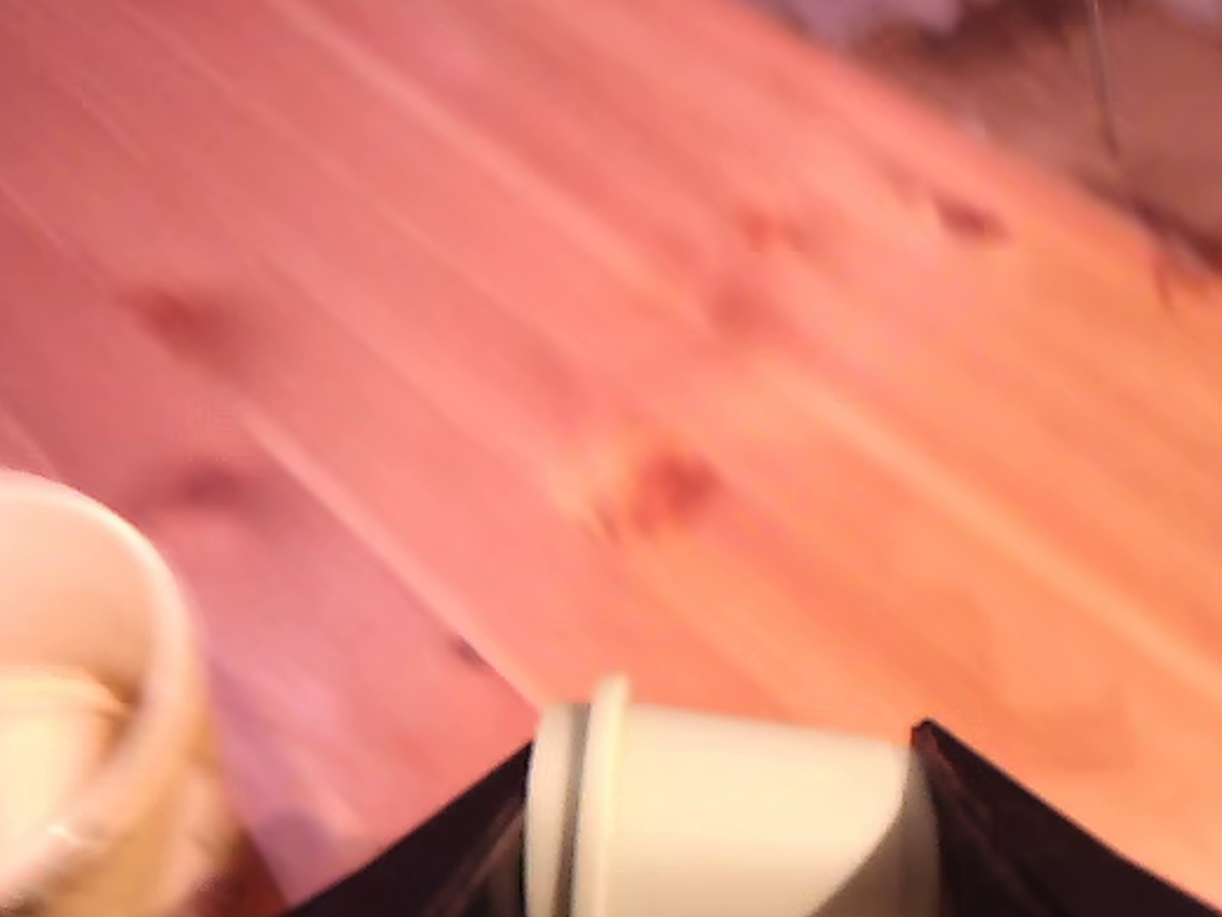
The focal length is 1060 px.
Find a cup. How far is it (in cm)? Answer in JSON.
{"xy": [696, 845], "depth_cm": 11.0}
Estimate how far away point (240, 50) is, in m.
0.414
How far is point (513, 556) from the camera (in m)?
0.286
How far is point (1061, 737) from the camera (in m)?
0.273
